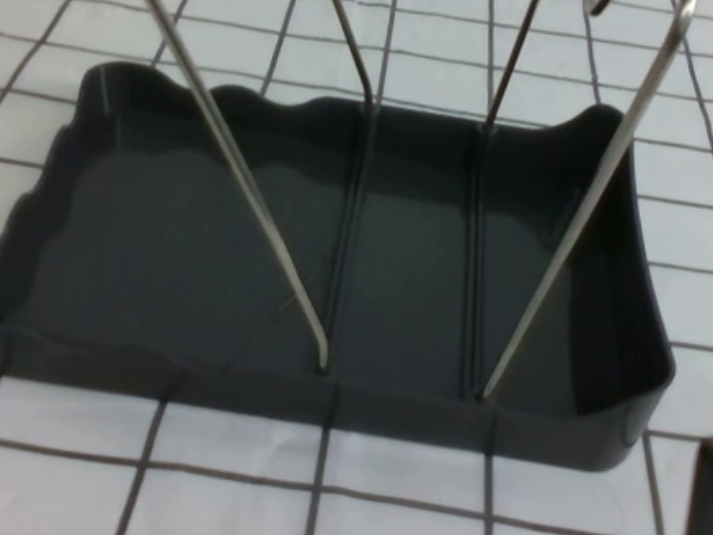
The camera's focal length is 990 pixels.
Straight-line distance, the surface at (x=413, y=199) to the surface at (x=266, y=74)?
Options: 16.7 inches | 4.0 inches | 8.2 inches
4.0 inches

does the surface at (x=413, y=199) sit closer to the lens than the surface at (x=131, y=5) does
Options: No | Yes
Yes

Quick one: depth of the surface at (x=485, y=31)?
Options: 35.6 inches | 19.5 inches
19.5 inches

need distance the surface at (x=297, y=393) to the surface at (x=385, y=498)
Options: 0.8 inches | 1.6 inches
1.6 inches

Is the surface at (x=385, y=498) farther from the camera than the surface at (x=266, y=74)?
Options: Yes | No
No

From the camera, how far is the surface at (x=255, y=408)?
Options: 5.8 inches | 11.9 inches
11.9 inches

